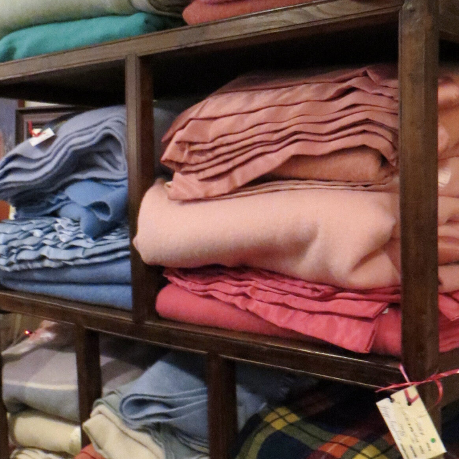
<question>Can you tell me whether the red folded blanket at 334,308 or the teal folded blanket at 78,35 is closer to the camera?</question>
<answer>red folded blanket</answer>
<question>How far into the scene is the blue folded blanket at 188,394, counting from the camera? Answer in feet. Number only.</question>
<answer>4.5</answer>
